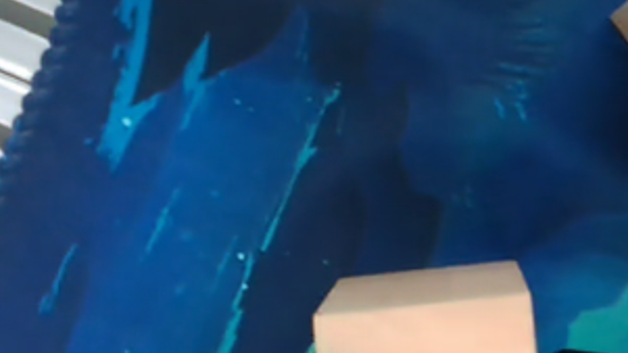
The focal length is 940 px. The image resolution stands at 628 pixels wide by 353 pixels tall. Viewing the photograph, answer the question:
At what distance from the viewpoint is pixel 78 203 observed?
33.4 centimetres

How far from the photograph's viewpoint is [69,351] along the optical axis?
337mm

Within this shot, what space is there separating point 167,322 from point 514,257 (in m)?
0.119

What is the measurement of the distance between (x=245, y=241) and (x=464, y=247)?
7.4cm

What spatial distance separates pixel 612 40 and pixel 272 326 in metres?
0.150

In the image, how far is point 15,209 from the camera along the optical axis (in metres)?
0.338

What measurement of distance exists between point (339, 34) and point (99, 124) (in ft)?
0.283

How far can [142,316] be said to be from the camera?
1.092ft

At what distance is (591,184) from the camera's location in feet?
1.010

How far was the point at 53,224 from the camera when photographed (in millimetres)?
336

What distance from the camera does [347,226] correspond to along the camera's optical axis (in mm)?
321

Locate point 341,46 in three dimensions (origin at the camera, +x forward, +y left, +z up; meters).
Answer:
(0.318, -0.009, 0.044)

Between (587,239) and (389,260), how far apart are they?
0.067 m

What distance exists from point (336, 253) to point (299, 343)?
0.033 meters

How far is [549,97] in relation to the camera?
308 mm

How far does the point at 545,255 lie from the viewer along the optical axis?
1.023 ft

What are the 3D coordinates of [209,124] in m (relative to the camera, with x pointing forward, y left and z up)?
(0.326, 0.035, 0.018)

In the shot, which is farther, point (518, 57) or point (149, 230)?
point (149, 230)

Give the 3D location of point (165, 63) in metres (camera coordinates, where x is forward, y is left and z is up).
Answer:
(0.327, 0.049, 0.038)

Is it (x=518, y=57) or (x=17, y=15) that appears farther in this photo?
(x=17, y=15)
